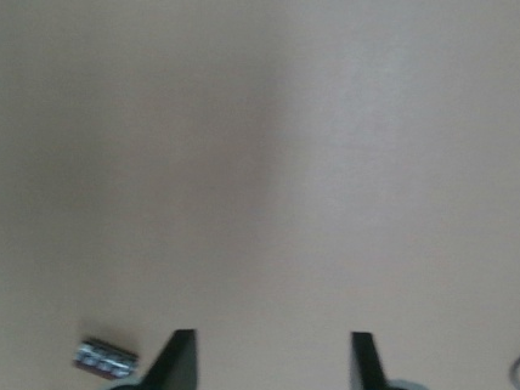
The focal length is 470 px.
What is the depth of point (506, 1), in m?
0.462
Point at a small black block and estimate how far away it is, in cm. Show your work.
Location: (107, 355)
Edges: (76, 349), (134, 371)
Size in the image = sqrt((134 - 76)^2 + (371 - 349)^2) = 62 px
Physical size ≈ 6.5 cm
Depth = focal length * physical size / size in the image = 470 * 6.5 / 62 = 49.3 cm
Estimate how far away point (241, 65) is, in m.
0.471
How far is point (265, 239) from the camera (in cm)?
50.1
